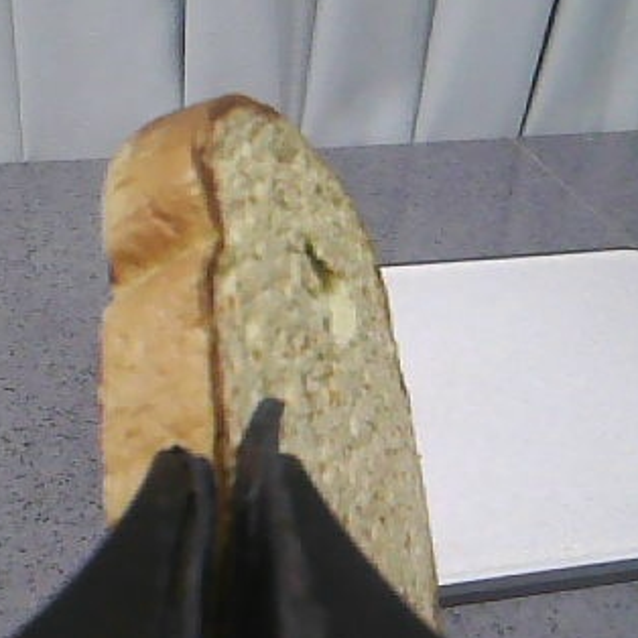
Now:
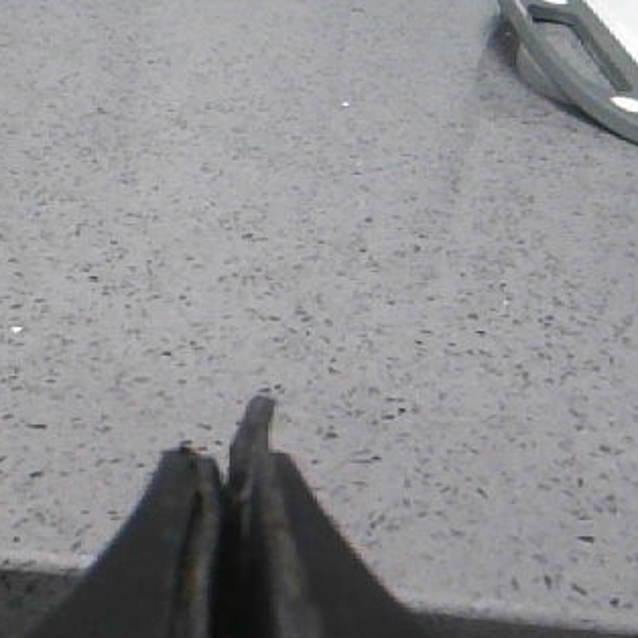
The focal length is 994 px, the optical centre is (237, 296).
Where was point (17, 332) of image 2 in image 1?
out of view
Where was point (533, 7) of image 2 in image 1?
hidden
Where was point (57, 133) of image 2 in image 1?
out of view
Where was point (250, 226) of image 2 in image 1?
out of view
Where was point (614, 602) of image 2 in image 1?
out of view
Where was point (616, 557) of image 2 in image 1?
out of view
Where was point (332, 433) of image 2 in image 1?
out of view
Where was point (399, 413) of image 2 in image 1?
out of view
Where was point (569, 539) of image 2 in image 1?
out of view
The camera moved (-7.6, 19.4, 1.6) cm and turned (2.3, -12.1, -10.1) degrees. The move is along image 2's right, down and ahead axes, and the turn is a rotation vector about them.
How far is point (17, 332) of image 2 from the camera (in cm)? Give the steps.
In image 1: out of view, so can't triangulate
Estimated depth: about 23.5 cm
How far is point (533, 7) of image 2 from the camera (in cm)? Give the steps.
In image 1: hidden, so can't triangulate
Estimated depth: about 49.9 cm
